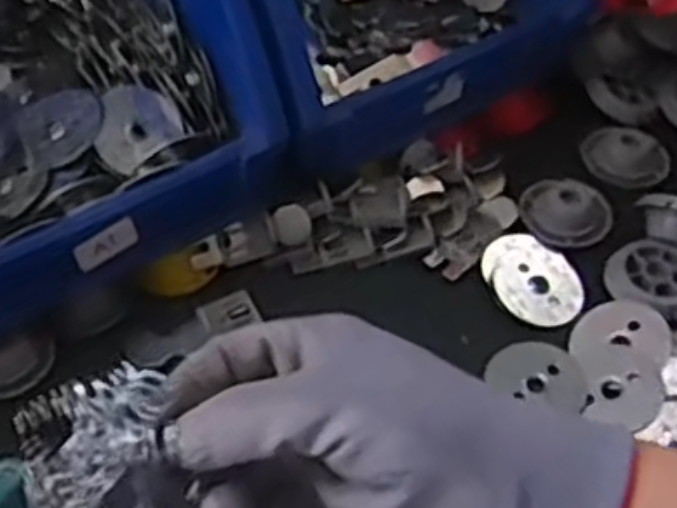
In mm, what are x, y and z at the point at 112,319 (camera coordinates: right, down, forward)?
(-112, 32, 521)

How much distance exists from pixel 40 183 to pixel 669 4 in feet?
1.079

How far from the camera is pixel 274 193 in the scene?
53.0cm

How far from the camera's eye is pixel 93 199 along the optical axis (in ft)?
1.610

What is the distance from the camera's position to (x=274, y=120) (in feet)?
1.640

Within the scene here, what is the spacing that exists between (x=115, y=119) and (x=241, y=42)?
7.3 cm

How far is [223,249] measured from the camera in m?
0.540

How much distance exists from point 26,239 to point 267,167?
12.0cm

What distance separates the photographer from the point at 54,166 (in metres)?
0.492

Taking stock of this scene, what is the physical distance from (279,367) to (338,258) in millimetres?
184

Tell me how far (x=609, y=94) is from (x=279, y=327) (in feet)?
1.082

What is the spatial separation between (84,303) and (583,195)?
0.265m

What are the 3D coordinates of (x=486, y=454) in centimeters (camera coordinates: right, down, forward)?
(4.6, 6.3, 33.9)

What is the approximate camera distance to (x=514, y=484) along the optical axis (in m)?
0.340

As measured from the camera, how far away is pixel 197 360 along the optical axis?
0.376 metres

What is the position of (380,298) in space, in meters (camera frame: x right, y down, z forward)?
(0.021, 0.022, 0.548)

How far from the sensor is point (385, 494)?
1.124ft

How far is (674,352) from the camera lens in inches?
20.64

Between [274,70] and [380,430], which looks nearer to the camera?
[380,430]
